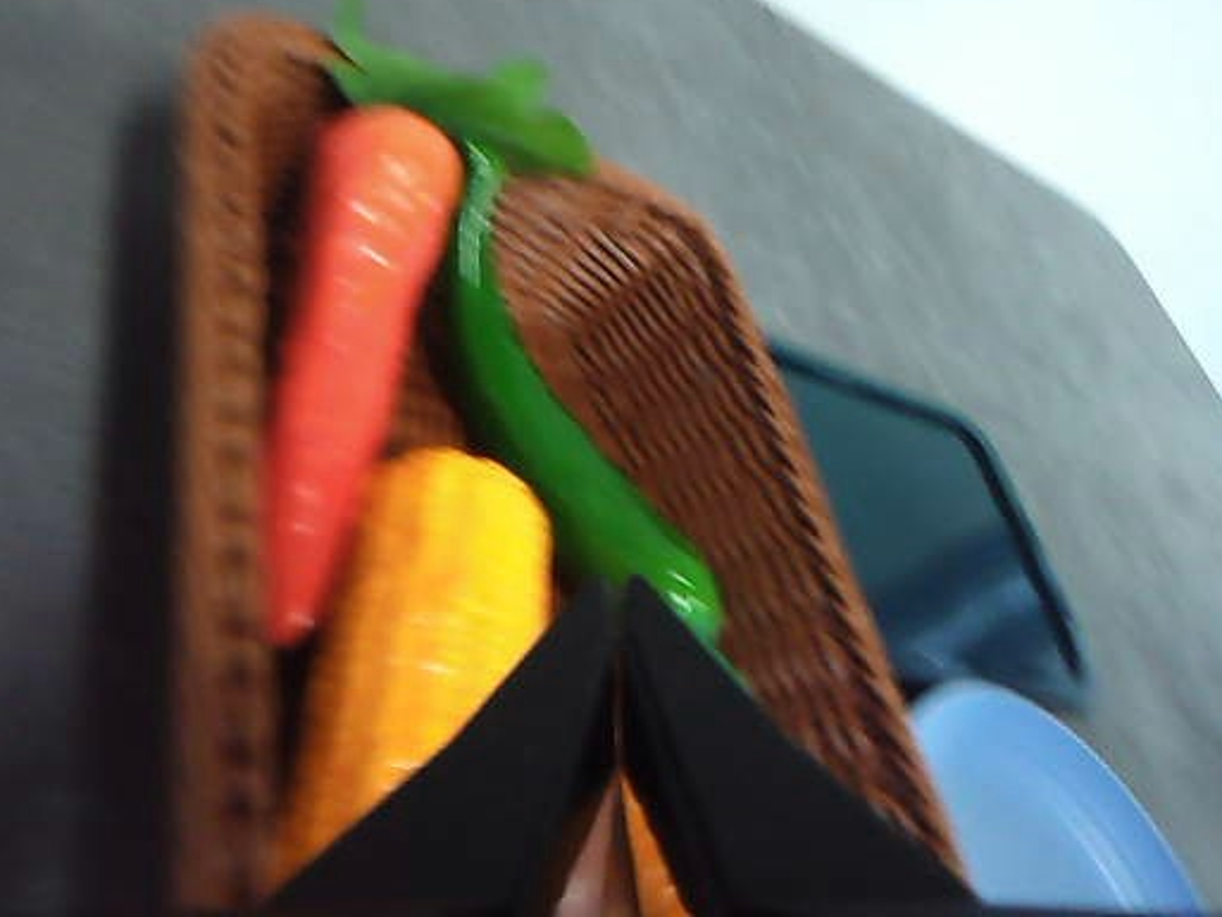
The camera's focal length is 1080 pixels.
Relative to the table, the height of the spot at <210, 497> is 5.8 cm.
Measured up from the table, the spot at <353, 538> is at 4.0 cm.
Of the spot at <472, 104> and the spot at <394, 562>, the spot at <472, 104> is higher.
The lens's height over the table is 23.0 cm.
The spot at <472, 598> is 5.9 cm above the table.
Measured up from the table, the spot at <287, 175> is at 4.2 cm.
